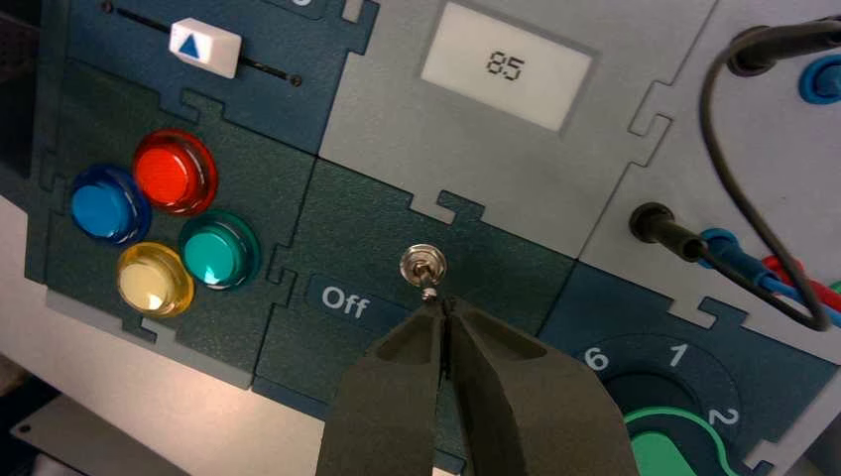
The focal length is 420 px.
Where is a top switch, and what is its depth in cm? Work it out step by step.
Location: (422, 266)
Endpoints: (407, 249), (440, 283)
Size in pixels = sqrt((440 - 407)**2 + (283 - 249)**2) = 47 px
True size ~ 1.8 cm
Depth = focal length * true size / size in pixels = 420 * 1.8 / 47 = 16.1 cm
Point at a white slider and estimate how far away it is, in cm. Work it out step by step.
Location: (205, 47)
Endpoints: (196, 66), (212, 25)
Size in pixels = sqrt((212 - 196)**2 + (66 - 25)**2) = 44 px
True size ~ 1.4 cm
Depth = focal length * true size / size in pixels = 420 * 1.4 / 44 = 13.4 cm
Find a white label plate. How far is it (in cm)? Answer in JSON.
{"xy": [506, 66], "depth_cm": 13.5}
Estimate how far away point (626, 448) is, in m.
0.070
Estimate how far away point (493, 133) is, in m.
0.141
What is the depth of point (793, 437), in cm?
15.7
